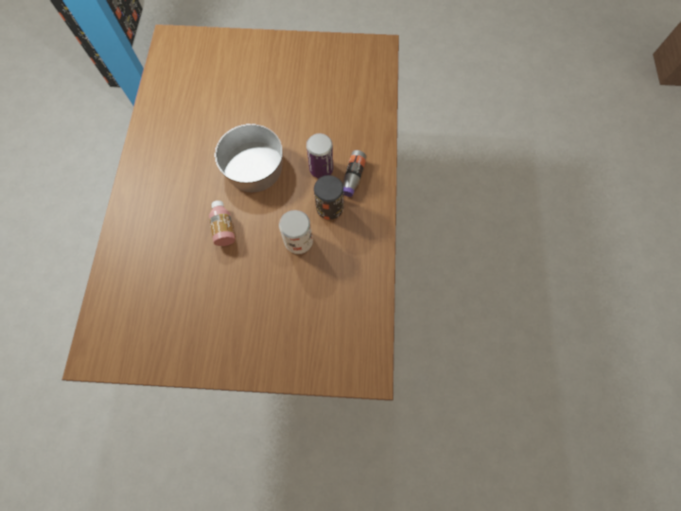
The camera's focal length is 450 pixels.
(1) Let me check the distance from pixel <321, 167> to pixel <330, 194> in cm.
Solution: 11.5 cm
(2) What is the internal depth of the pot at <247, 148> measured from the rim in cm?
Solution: 6.7 cm
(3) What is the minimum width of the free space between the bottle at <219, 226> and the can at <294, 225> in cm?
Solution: 12.2 cm
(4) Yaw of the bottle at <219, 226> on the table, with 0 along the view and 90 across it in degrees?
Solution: 14°
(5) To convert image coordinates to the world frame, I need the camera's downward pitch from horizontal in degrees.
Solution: 70°
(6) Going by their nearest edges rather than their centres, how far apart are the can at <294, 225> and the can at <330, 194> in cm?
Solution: 5.1 cm
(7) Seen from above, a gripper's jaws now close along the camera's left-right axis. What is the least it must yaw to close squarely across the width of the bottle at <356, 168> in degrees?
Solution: 16°
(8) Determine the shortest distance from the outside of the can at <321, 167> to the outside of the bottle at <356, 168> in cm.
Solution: 3.7 cm
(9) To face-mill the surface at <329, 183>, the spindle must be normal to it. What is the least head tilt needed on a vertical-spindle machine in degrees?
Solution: 0°
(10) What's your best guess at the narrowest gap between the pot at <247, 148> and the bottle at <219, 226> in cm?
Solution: 5.6 cm
